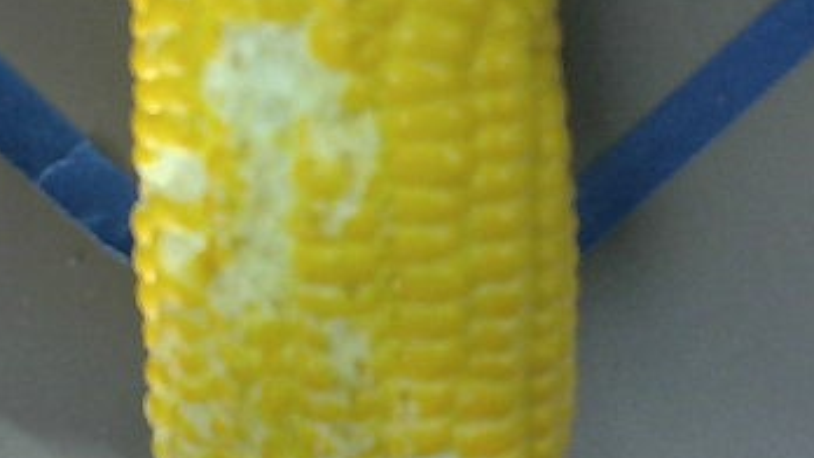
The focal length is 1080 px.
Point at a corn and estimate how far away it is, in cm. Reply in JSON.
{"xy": [352, 223], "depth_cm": 10.7}
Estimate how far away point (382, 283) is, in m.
0.108
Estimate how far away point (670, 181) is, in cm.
15.6
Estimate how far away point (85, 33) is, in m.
0.142
